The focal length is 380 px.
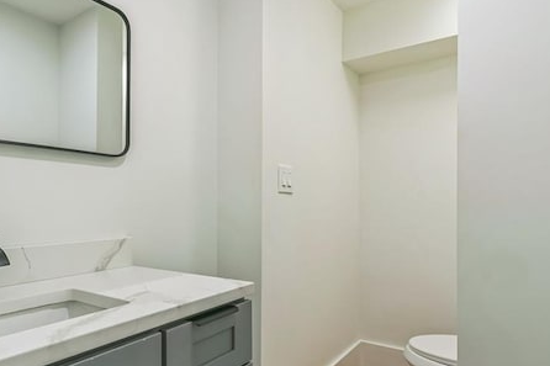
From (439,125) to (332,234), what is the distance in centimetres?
96

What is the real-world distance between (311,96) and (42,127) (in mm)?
1315

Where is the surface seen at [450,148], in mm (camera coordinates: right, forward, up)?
(1067, 2340, 207)

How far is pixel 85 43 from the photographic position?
1278 millimetres

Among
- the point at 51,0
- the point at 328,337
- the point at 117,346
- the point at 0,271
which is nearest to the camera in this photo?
the point at 117,346

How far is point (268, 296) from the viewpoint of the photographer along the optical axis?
5.38 feet

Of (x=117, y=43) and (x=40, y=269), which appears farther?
(x=117, y=43)

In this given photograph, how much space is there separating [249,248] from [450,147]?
146cm

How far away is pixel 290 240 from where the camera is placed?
1.82 metres

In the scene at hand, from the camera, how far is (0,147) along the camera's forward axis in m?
1.06

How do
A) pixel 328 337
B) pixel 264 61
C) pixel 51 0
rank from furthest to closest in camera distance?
pixel 328 337 → pixel 264 61 → pixel 51 0

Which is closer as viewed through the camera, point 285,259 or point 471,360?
point 471,360

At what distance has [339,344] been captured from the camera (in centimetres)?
231

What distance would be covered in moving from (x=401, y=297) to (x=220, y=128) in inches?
63.7

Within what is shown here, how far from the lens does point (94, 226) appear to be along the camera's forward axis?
1.27 m

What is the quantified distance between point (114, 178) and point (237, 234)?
1.91ft

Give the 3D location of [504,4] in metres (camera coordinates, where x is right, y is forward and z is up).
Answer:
(0.77, 1.31, 0.60)

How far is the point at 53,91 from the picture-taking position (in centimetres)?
119

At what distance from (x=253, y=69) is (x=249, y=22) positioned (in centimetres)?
22

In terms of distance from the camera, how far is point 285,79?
1829 mm

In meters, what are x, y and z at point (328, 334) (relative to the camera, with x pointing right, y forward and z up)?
(0.31, 2.18, -0.88)

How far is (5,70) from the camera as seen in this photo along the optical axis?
108 centimetres

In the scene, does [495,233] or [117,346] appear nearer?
[117,346]
